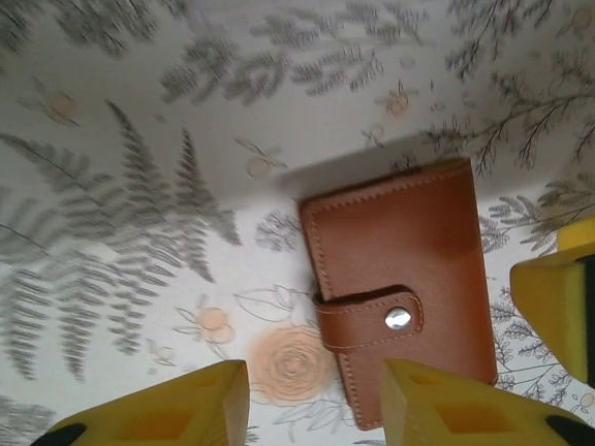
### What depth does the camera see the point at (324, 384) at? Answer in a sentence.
The point at (324, 384) sits about 18.8 centimetres away.

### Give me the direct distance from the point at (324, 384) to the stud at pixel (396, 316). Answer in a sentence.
I get 5.4 centimetres.

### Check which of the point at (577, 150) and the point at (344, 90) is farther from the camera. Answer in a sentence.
The point at (577, 150), it's more distant.

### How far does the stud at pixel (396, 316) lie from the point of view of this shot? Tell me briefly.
Roughly 16.1 centimetres.

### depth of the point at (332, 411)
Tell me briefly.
19.2 centimetres or so.

